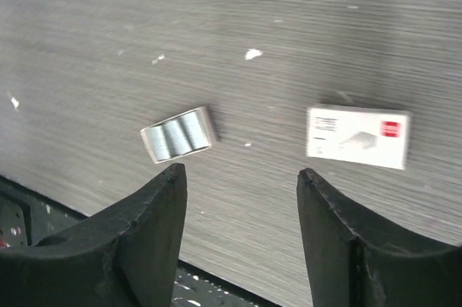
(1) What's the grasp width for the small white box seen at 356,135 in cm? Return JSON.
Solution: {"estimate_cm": 3.1}
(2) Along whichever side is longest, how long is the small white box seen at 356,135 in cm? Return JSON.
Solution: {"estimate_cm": 5.5}
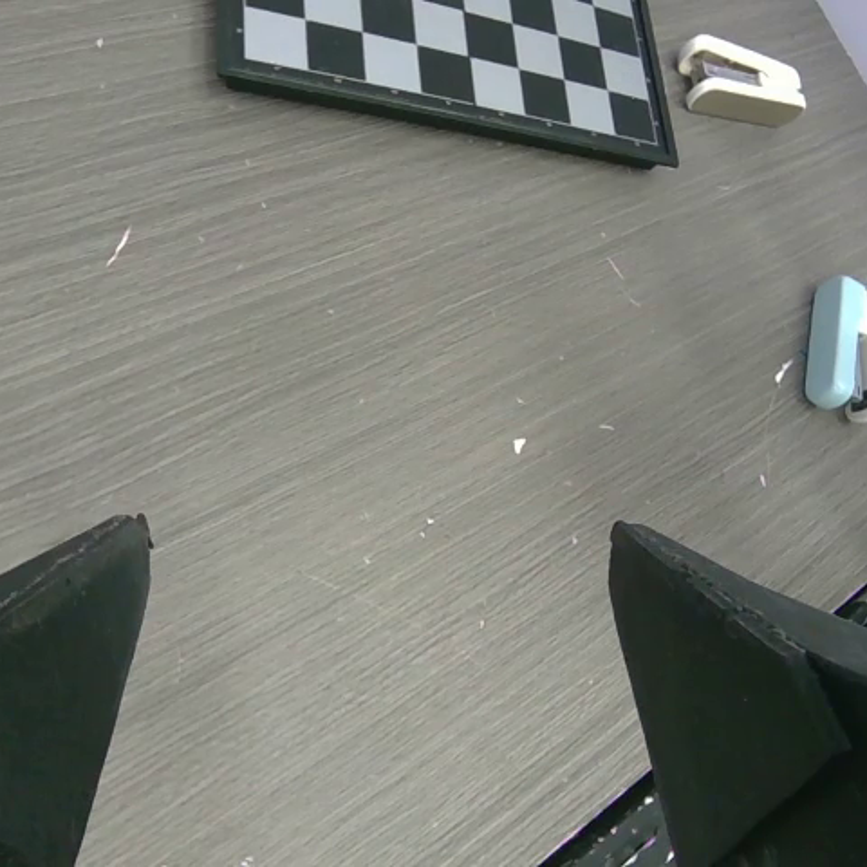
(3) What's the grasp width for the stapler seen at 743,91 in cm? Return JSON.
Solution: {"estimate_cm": 5.2}
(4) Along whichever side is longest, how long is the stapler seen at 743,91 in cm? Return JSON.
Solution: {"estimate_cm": 10.0}
